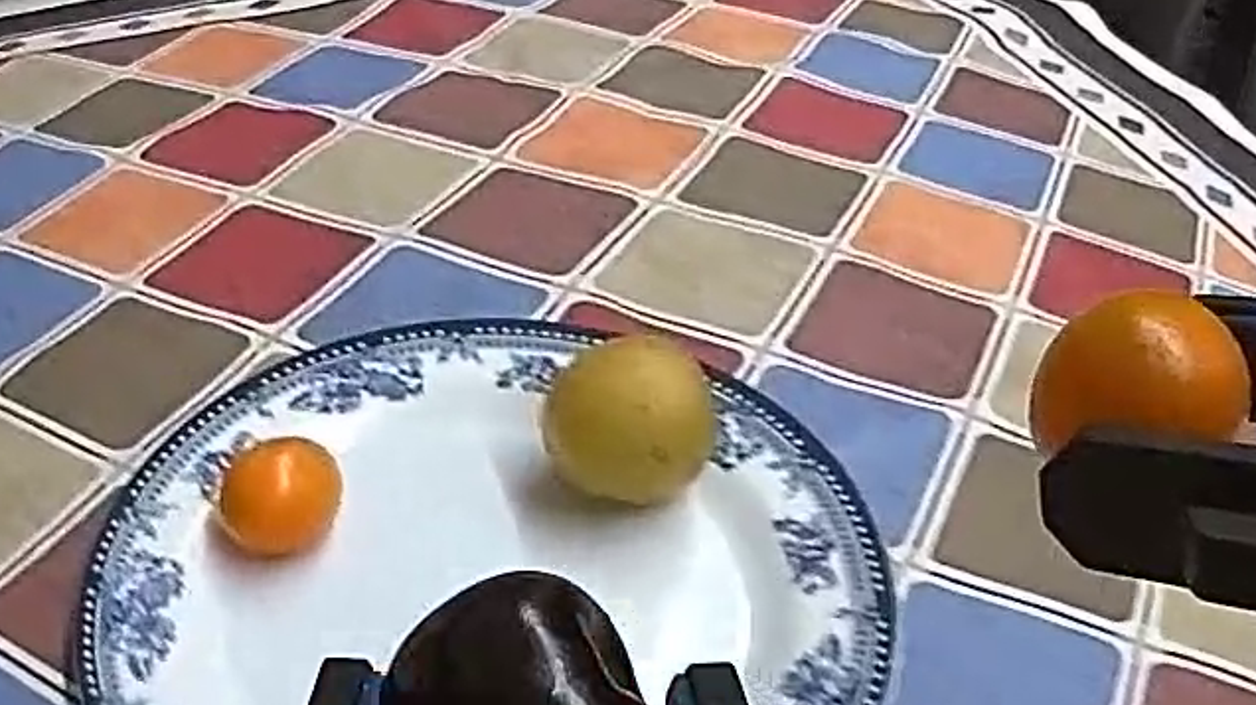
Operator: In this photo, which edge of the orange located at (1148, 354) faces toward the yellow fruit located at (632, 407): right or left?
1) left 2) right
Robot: 1
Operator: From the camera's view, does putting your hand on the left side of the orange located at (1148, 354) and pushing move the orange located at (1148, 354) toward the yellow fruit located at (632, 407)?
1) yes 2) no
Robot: 2
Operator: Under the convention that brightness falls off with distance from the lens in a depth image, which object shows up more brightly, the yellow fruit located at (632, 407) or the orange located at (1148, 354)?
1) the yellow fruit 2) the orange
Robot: 2
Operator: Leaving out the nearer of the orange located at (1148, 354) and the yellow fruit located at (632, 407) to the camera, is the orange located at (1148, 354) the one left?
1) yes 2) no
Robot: 2
